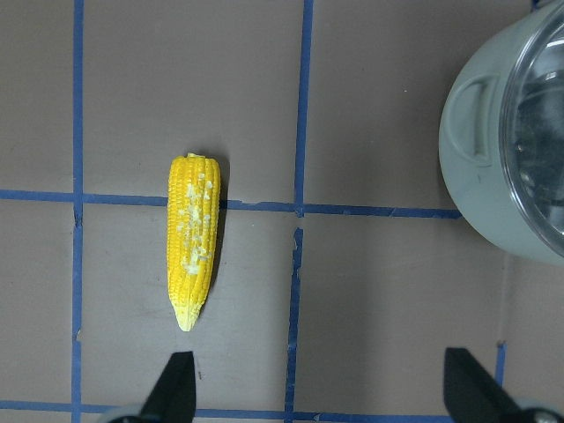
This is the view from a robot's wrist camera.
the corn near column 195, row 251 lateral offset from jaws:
4.0in left
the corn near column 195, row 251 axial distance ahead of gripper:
9.5in
